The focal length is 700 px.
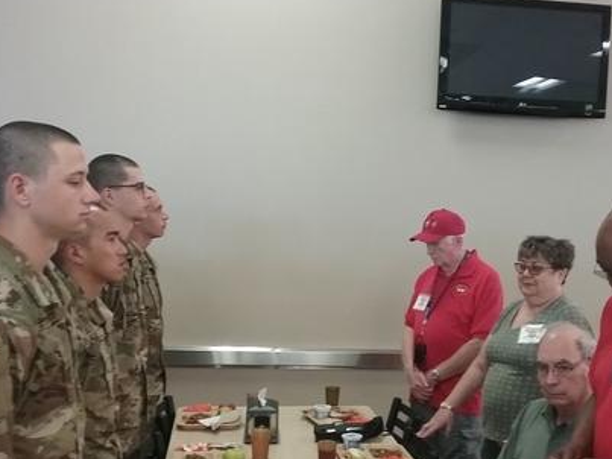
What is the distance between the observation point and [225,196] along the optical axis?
4019 millimetres

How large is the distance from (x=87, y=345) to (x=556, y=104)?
3.12 metres

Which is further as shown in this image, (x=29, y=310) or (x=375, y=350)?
(x=375, y=350)

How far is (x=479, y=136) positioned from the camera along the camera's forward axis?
415 centimetres

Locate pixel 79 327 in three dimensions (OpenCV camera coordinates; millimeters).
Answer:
(-640, 279, 2010)

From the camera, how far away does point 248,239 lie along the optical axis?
4027 mm

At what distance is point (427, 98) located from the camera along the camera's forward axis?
4.11 m

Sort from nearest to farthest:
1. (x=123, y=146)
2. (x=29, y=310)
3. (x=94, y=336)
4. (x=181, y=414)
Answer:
(x=29, y=310) < (x=94, y=336) < (x=181, y=414) < (x=123, y=146)

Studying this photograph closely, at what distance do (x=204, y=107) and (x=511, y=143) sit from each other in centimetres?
181

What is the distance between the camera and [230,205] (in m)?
4.02

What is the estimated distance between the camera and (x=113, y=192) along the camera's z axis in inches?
120

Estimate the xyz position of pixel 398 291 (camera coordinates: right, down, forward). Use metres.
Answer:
(0.55, 0.36, 4.10)

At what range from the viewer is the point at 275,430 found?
285 centimetres

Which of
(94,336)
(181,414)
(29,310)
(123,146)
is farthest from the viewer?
(123,146)

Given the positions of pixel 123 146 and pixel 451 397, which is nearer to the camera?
pixel 451 397

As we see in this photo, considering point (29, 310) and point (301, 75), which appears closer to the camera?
point (29, 310)

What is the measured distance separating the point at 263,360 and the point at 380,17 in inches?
81.7

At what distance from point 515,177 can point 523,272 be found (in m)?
1.30

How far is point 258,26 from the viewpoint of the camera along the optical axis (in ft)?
13.2

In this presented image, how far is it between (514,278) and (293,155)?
152cm

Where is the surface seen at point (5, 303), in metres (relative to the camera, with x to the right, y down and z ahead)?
(-0.68, 0.17, 1.63)

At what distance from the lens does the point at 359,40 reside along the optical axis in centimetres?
406

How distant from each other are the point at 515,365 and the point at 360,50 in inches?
80.9
